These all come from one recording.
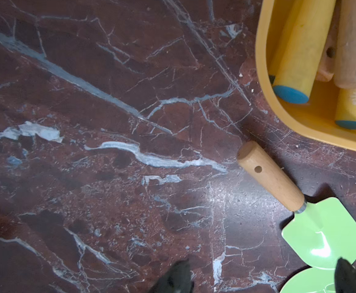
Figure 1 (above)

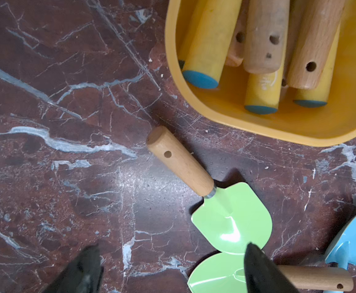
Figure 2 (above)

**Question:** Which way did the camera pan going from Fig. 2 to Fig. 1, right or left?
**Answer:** left

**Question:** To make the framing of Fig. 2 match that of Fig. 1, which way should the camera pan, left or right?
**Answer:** left

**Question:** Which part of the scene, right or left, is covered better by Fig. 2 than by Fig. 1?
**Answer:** right

